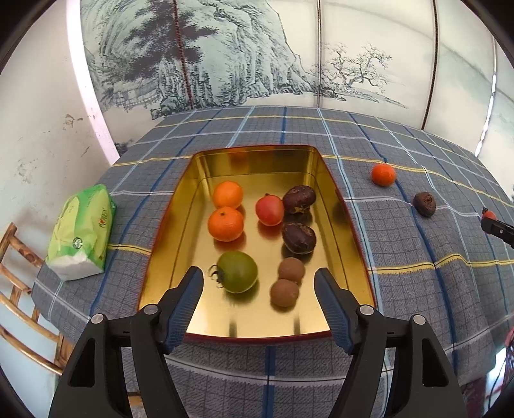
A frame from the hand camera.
- Suppose someone insists the green tomato @ [237, 272] is not farther from the camera than the painted screen. Are they wrong or right?
= right
- Is the claim 'the painted screen is nearer the camera than the green tomato @ [237, 272]' true?
= no
